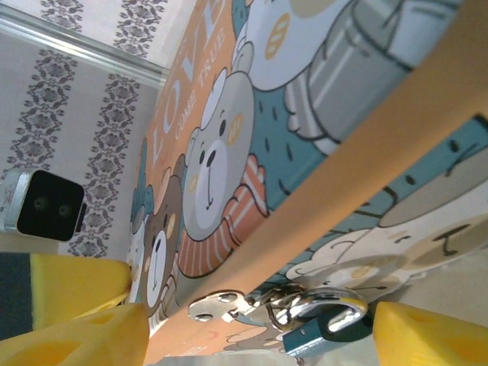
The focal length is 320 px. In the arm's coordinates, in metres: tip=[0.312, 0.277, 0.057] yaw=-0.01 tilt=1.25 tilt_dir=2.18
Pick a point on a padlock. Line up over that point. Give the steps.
Padlock: at (314, 338)
Where the gripper would land: (264, 318)
Gap right in the image ≈ -0.003 m
Gap up in the image ≈ -0.005 m
Image right, in the arm's axes = (cos(yaw), sin(yaw)) = (cos(-0.01), sin(-0.01)) = (1.000, -0.010)
Image up, in the arm's axes = (-sin(yaw), cos(yaw)) = (0.010, 1.000)
Move = gap right × image right + gap up × image up = -0.003 × (1.000, -0.010) + (-0.005) × (0.010, 1.000) = (-0.003, -0.005) m
Goal = tip + move = (0.312, 0.277) + (-0.003, -0.005) = (0.309, 0.272) m
Distance to move = √((-0.003)² + (-0.005)²) = 0.006 m
Lined up before the move (within 0.02 m)? 0.006 < 0.02, so yes
